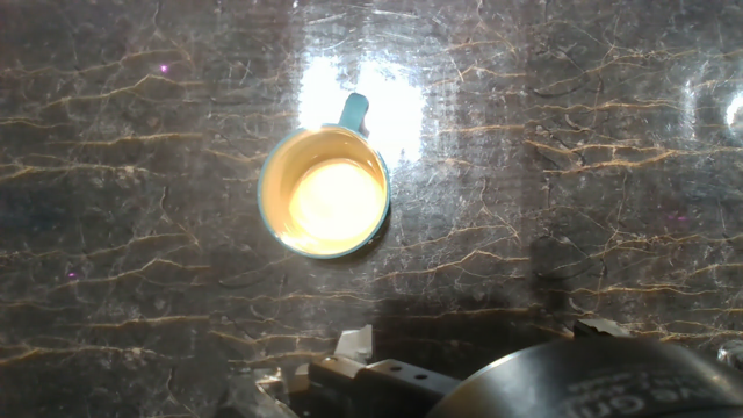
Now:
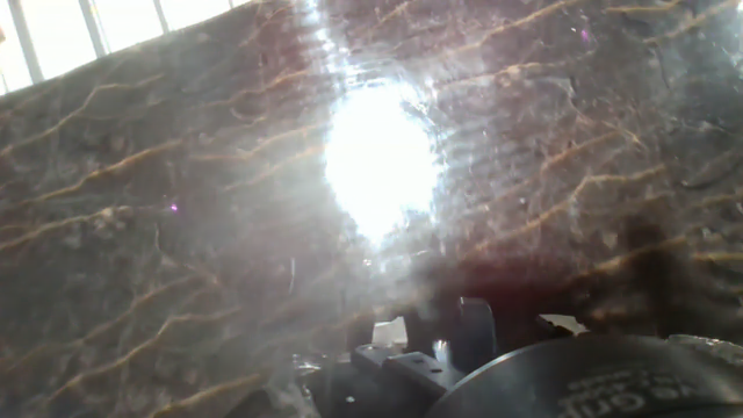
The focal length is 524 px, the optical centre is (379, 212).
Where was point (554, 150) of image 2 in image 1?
[456, 40]
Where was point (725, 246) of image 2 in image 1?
[548, 141]
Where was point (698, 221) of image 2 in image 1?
[536, 118]
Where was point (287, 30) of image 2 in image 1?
out of view
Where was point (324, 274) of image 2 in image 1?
[269, 78]
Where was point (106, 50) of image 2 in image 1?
out of view
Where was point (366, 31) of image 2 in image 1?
out of view
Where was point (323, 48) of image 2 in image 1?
out of view
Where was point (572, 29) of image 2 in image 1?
out of view
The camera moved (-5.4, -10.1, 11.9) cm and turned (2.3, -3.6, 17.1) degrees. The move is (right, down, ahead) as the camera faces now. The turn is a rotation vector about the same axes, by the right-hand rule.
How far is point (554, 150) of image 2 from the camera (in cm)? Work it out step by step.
Match in image 1: (456, 40)
Lens distortion: small
Without the rotation = (456, 40) rotated by (-2.3, 3.6, -17.1) degrees = (437, 42)
Disparity in x = 437 - 554 = -117 px
Pixels from centre = 437 - 379 = 58 px
Depth = (focal length * move right - pixels from centre * move ahead) / disparity = (524 * (-5.4) - 58 * 11.9) / (-117) = (-2829.6 - 690.2) / (-117) = -3519.8 / (-117) = 30.1 cm
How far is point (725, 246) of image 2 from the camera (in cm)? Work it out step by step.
Match in image 1: (548, 141)
Lens distortion: small
Without the rotation = (548, 141) rotated by (-2.3, 3.6, -17.1) degrees = (557, 109)
Disparity in x = 557 - 725 = -168 px
Pixels from centre = 557 - 379 = 178 px
Depth = (focal length * move right - pixels from centre * move ahead) / disparity = (524 * (-5.4) - 178 * 11.9) / (-168) = (-2829.6 - 2118.2) / (-168) = -4947.8 / (-168) = 29.5 cm
